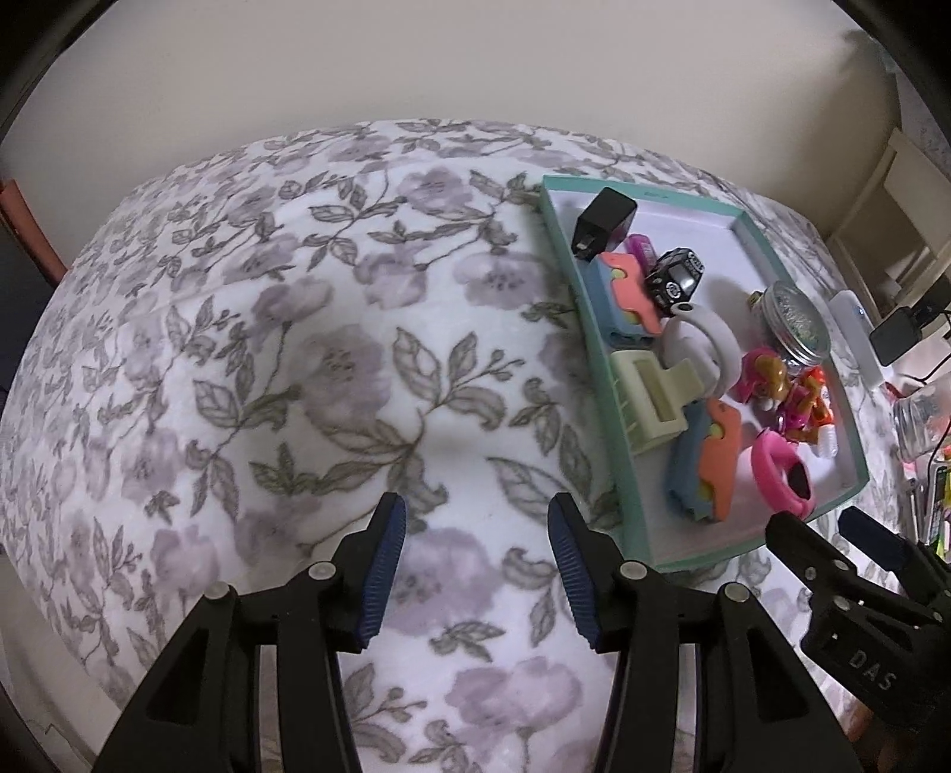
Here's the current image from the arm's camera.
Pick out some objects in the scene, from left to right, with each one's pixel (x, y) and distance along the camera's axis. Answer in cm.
1. blue and orange block: [626, 316], 20.6 cm
2. purple plastic object: [639, 245], 24.3 cm
3. black toy car: [676, 276], 20.0 cm
4. white plastic ring: [729, 354], 16.7 cm
5. teal-rimmed white tray: [738, 261], 26.2 cm
6. colorful toy figurine: [764, 376], 17.6 cm

